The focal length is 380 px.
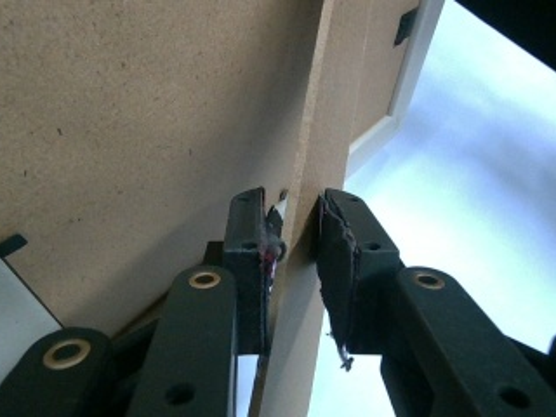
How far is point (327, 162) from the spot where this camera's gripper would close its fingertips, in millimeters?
25

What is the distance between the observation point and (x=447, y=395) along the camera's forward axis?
0.05m

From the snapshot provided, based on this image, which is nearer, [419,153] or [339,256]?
[339,256]

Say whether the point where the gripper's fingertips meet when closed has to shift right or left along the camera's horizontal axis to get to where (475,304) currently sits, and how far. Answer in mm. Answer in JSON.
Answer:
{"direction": "right", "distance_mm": 30}

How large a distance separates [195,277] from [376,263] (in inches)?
1.41

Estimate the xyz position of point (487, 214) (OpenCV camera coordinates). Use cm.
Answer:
(14.8, 0.4, 27.3)

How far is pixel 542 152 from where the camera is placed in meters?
0.34

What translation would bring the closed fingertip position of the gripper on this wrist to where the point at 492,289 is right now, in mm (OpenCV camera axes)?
(129, 43, 126)

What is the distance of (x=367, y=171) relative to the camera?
258 millimetres

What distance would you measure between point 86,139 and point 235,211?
1.91 inches

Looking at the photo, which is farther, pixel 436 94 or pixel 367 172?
pixel 436 94

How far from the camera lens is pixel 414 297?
0.219 feet

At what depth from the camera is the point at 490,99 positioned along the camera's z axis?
0.35 m

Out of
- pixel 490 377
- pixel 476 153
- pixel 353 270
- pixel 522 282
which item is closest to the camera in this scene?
pixel 490 377

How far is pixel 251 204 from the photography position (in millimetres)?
98

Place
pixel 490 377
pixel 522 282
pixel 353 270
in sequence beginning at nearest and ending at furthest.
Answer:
1. pixel 490 377
2. pixel 353 270
3. pixel 522 282

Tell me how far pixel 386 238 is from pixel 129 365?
56mm

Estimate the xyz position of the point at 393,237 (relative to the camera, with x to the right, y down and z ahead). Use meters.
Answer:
(0.071, 0.018, 0.236)

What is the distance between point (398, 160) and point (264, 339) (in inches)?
8.64

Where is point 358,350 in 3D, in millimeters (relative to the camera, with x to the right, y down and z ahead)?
(17, 30, 82)

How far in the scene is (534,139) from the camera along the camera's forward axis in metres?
0.34

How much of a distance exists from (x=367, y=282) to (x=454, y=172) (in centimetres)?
24.0

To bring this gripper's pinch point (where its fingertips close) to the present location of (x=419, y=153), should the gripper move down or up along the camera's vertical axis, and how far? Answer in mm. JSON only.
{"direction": "up", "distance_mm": 48}

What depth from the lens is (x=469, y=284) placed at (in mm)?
237

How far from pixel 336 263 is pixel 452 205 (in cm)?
20.9

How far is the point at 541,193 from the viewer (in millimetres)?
305

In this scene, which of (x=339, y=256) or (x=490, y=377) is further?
(x=339, y=256)
